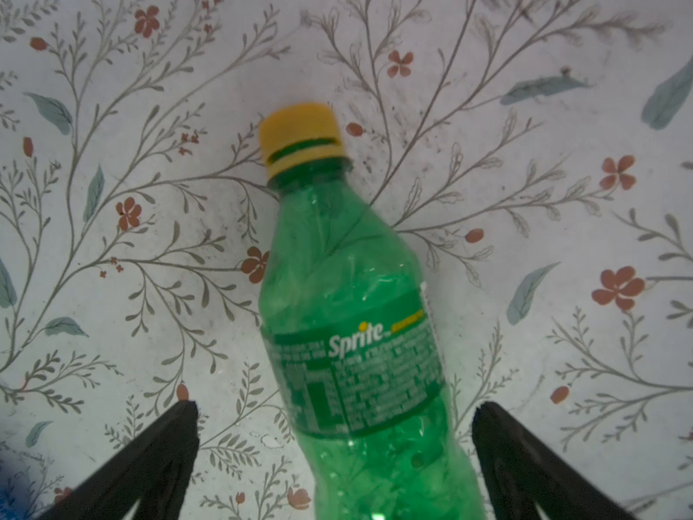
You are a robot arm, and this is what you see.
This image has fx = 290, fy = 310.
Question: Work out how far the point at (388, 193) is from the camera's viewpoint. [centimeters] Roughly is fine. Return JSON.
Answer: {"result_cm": 14}

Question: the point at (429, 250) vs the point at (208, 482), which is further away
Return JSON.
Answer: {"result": "point at (208, 482)"}

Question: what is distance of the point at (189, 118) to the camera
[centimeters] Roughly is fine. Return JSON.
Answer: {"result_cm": 14}

